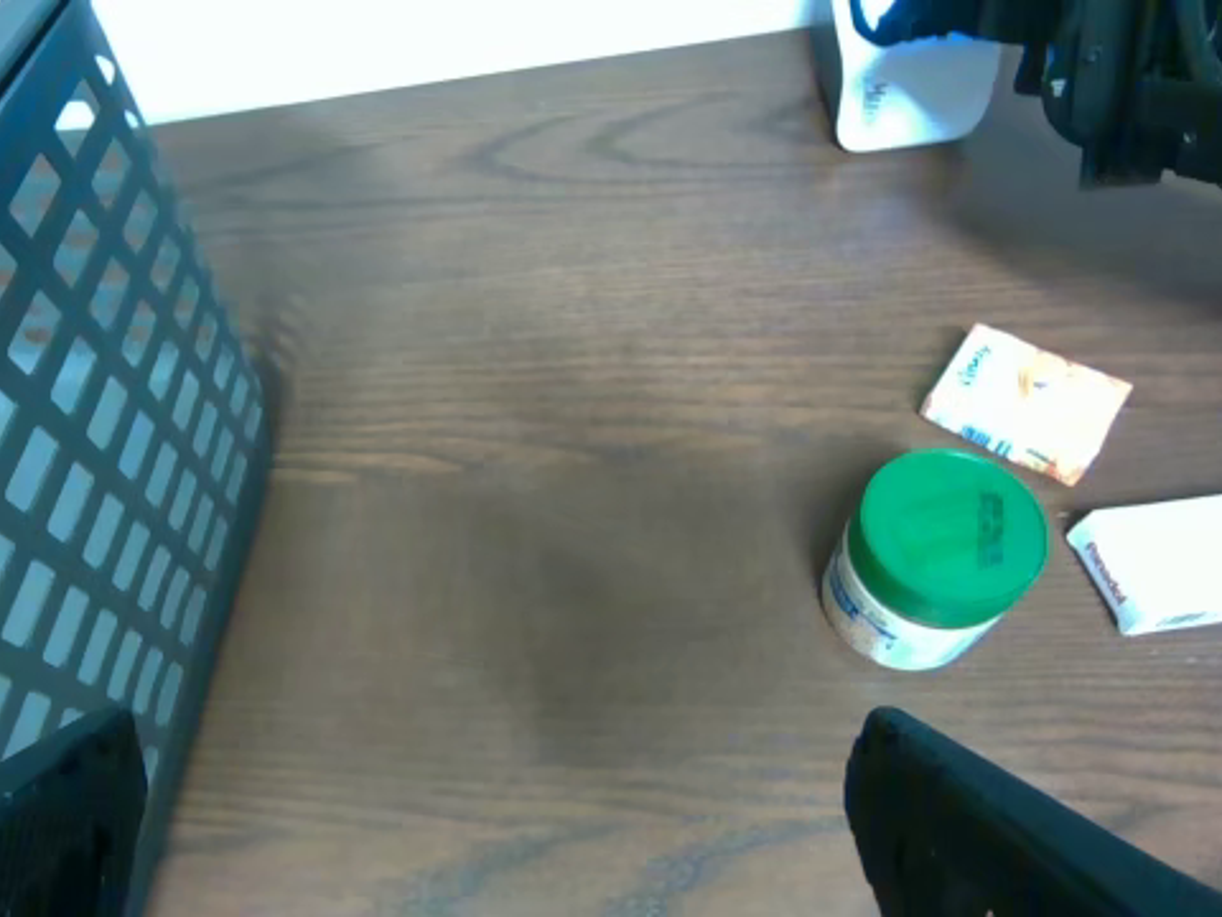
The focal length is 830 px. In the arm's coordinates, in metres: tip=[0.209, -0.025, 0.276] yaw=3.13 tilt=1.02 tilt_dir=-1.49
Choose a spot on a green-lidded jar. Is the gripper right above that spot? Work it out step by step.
Green-lidded jar: pixel (938, 559)
Where the gripper would land: (588, 907)
Offset right in the picture ≈ 0.139 m
Offset up in the picture ≈ 0.109 m
Picture right, in the arm's axes = (cos(yaw), sin(yaw)) = (cos(3.13), sin(3.13)) = (-1.000, 0.012)
Picture up, in the arm's axes = (-sin(yaw), cos(yaw)) = (-0.012, -1.000)
Move = offset right × picture right + offset up × picture up = 0.139 × (-1.000, 0.012) + 0.109 × (-0.012, -1.000) = (-0.140, -0.107) m
Goal = tip + move = (0.209, -0.025) + (-0.140, -0.107) = (0.069, -0.132) m
Distance to move = √((-0.140)² + (-0.107)²) = 0.176 m
Lined up (within 0.02 m)? 0.176 ≥ 0.02, so no
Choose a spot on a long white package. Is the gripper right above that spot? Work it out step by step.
Long white package: pixel (1187, 559)
Where the gripper would land: (588, 907)
Offset right in the picture ≈ 0.261 m
Offset up in the picture ≈ 0.127 m
Picture right, in the arm's axes = (cos(yaw), sin(yaw)) = (cos(3.13), sin(3.13)) = (-1.000, 0.012)
Picture up, in the arm's axes = (-sin(yaw), cos(yaw)) = (-0.012, -1.000)
Move = offset right × picture right + offset up × picture up = 0.261 × (-1.000, 0.012) + 0.127 × (-0.012, -1.000) = (-0.263, -0.124) m
Goal = tip + move = (0.209, -0.025) + (-0.263, -0.124) = (-0.054, -0.149) m
Distance to move = √((-0.263)² + (-0.124)²) = 0.291 m
Lined up (within 0.02 m)? 0.291 ≥ 0.02, so no
